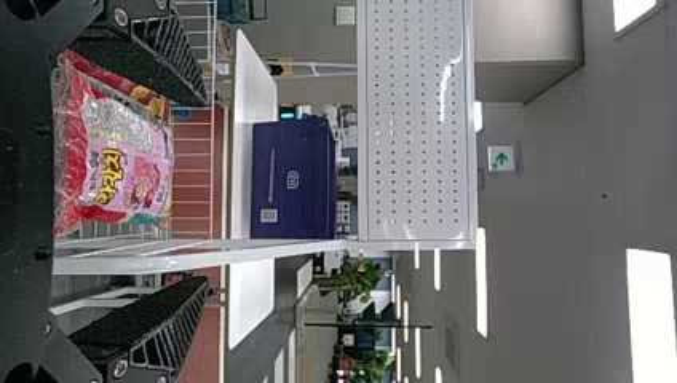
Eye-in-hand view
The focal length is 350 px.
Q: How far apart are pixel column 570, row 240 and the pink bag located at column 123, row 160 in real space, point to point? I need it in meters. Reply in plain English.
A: Straight-line distance, pixel column 570, row 240 to the pink bag located at column 123, row 160: 2.71 meters.
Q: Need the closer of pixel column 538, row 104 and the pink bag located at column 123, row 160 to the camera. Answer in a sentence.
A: Comparing pixel column 538, row 104 with the pink bag located at column 123, row 160, the nearer to the camera is the pink bag located at column 123, row 160.
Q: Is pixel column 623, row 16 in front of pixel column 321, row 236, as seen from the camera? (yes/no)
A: No.
